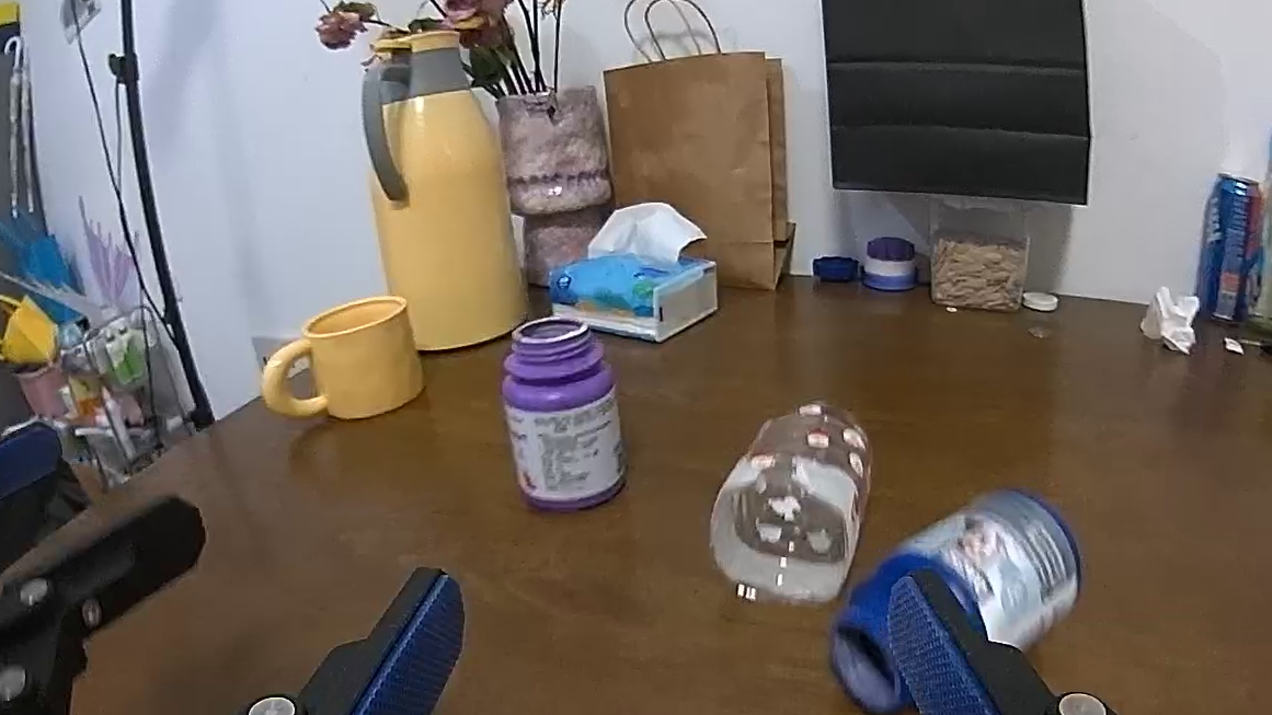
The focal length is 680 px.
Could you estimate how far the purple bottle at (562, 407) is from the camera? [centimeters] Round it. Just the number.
35
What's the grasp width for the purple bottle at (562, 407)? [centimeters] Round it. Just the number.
6
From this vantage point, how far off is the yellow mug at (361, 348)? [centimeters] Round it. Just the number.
48
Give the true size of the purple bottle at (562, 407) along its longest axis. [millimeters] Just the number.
107
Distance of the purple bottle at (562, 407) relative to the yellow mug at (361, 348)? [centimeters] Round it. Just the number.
24
